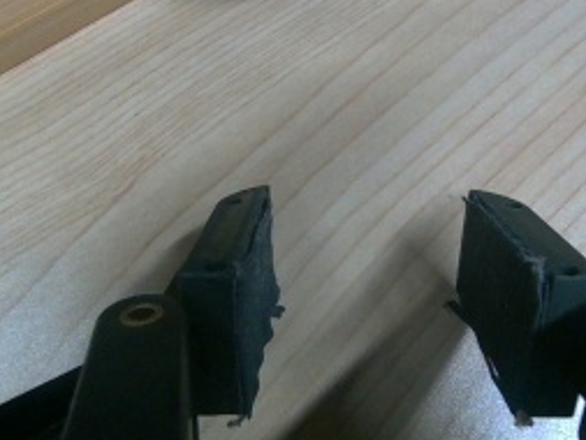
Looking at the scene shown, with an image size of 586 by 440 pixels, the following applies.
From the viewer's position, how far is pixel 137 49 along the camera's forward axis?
13.3cm

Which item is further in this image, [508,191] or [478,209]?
[508,191]

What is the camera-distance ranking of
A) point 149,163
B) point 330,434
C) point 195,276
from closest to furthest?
point 195,276
point 330,434
point 149,163

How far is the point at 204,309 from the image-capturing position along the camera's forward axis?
2.82 inches

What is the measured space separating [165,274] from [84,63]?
6.2 centimetres

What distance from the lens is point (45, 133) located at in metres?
0.124

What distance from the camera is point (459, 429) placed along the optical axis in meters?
0.098

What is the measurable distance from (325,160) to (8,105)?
7.9 cm

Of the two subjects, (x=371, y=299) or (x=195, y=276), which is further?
(x=371, y=299)

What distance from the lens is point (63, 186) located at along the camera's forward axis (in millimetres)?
119

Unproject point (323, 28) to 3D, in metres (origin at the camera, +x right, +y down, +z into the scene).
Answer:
(0.008, -0.052, 0.136)

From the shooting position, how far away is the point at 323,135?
123mm

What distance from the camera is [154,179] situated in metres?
0.119

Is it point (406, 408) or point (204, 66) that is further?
point (204, 66)

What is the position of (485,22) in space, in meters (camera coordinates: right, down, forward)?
(0.054, -0.055, 0.137)

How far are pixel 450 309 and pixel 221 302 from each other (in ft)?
0.189

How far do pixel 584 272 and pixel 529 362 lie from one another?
1.6 centimetres

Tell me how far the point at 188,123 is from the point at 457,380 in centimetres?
8.5

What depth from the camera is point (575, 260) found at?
0.229ft

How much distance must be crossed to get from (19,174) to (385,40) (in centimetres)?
9.7

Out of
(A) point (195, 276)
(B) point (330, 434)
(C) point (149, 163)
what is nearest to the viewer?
(A) point (195, 276)

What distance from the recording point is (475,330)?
10.2 centimetres

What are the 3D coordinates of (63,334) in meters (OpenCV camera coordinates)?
(-0.047, 0.024, 0.106)
